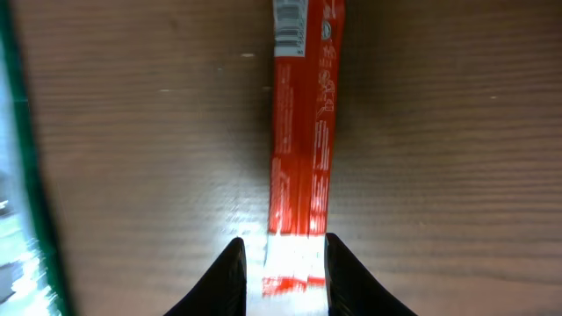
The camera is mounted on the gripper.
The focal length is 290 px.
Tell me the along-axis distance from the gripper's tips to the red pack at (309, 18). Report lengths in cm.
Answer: around 6.0 centimetres
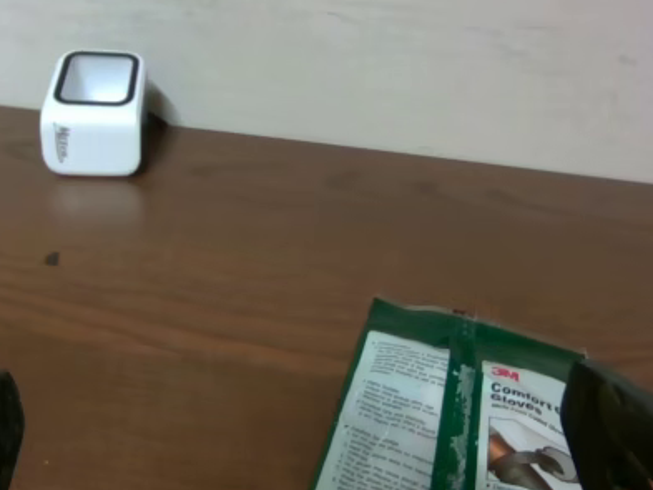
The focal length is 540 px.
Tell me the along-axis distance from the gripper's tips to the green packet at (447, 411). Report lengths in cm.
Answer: around 14.6 centimetres
